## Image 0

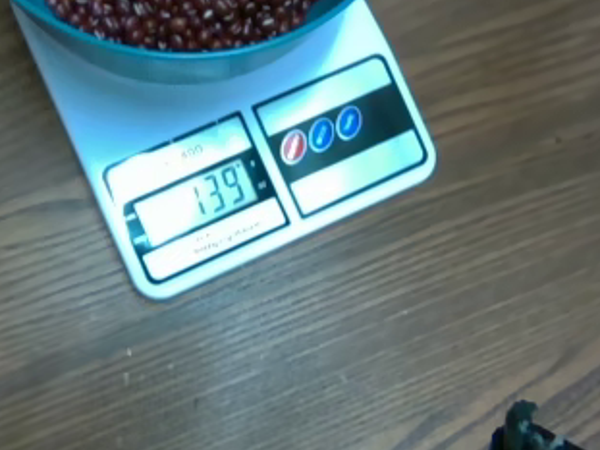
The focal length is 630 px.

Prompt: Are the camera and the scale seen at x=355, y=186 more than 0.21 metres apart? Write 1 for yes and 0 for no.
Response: 1

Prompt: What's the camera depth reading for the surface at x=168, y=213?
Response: ~0.27 metres

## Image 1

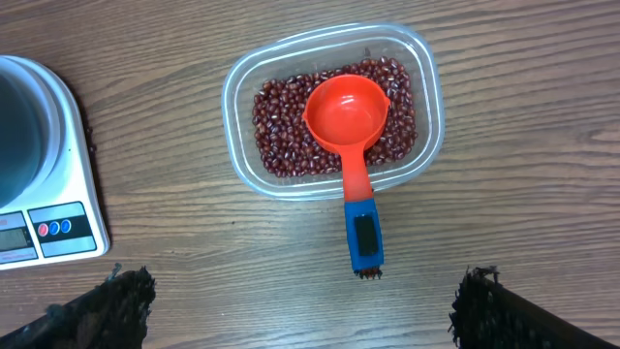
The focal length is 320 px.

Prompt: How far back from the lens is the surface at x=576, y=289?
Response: ~0.28 metres

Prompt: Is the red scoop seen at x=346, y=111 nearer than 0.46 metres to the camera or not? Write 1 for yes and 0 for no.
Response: 1

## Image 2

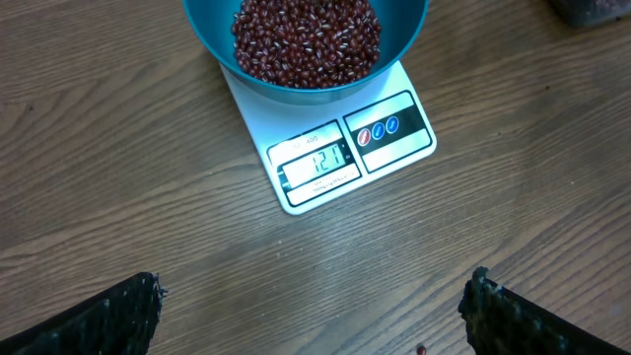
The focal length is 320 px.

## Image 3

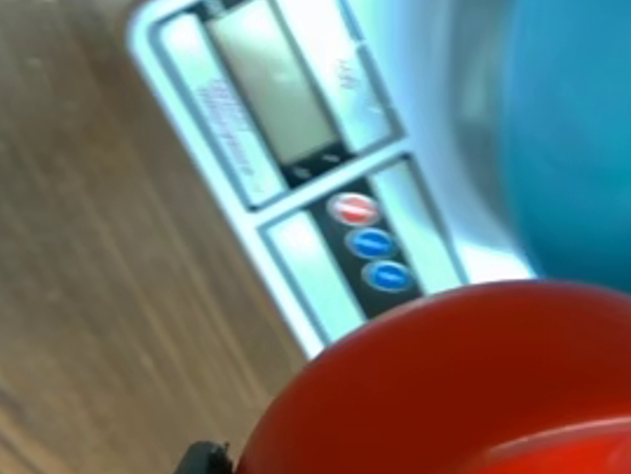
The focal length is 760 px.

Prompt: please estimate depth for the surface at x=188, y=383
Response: ~0.28 metres

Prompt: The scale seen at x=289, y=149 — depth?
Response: ~0.24 metres

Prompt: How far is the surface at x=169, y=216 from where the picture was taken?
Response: ~0.26 metres

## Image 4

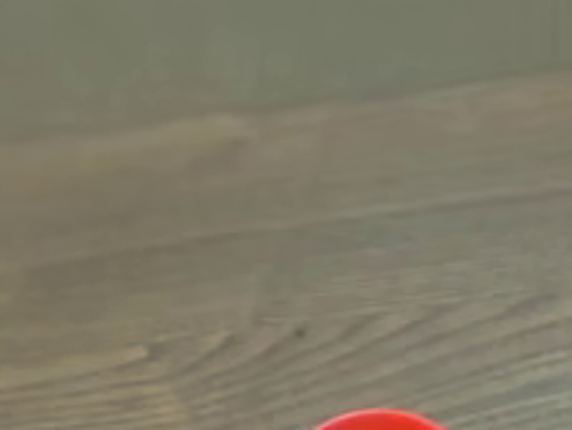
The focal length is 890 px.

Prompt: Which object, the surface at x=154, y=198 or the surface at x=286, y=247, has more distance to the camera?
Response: the surface at x=154, y=198

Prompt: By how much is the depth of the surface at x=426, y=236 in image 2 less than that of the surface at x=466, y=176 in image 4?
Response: 0.21 metres

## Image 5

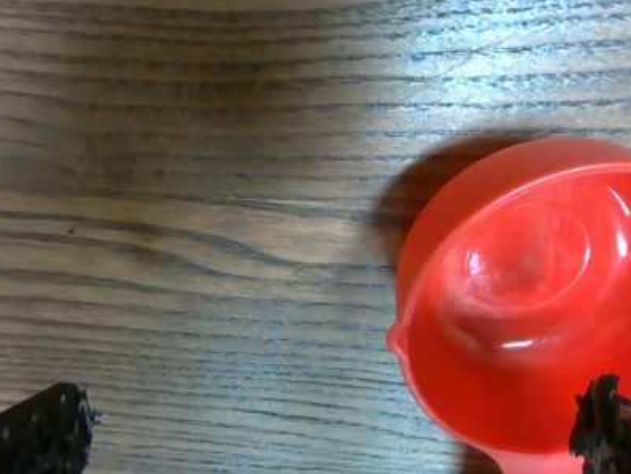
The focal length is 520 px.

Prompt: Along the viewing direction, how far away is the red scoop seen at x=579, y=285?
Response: ~0.11 metres

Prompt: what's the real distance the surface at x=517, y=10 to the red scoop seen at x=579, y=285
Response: ~0.06 metres

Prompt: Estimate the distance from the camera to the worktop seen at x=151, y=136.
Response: ~0.11 metres

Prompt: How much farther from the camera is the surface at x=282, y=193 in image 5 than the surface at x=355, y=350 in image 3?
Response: 0.03 metres

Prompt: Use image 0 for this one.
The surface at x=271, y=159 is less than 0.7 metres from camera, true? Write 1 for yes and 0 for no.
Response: 1

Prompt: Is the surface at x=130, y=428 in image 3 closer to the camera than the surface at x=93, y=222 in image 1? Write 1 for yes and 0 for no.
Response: 1

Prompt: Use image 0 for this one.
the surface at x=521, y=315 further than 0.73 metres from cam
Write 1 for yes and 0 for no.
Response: 0

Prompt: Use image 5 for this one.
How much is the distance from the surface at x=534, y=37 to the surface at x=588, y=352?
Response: ~0.07 metres

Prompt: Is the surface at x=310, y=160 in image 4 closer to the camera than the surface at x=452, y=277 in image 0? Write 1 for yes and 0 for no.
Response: 0

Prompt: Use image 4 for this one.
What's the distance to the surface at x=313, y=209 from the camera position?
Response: ~0.49 metres

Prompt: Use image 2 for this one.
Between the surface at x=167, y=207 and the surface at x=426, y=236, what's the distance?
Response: ~0.23 metres

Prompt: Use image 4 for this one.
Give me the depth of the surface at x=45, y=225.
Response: ~0.52 metres

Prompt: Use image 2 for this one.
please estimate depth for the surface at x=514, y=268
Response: ~0.29 metres

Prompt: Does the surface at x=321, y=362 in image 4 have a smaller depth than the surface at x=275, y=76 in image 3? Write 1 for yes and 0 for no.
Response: 0

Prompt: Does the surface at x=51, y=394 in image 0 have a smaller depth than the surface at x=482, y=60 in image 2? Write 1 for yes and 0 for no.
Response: 1

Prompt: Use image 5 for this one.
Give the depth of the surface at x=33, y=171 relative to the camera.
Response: ~0.12 metres

